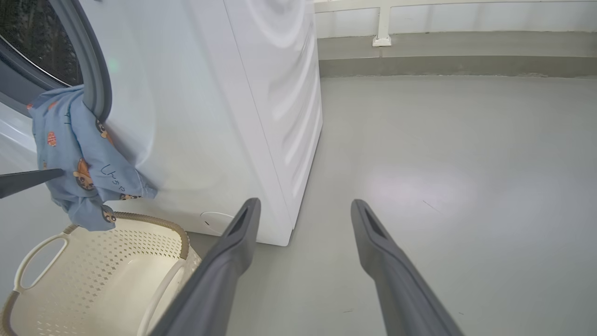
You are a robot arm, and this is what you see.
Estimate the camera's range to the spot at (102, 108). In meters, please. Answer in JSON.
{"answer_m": 0.285}
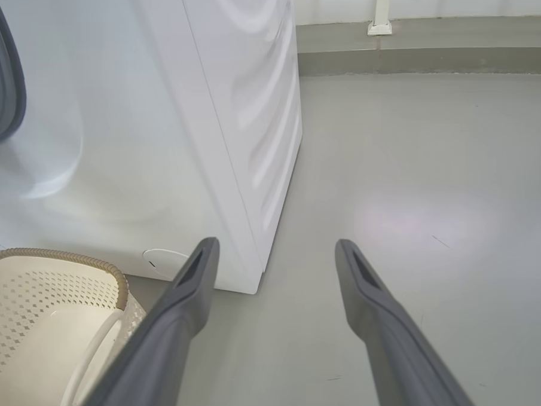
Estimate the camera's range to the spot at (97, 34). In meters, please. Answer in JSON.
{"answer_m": 0.175}
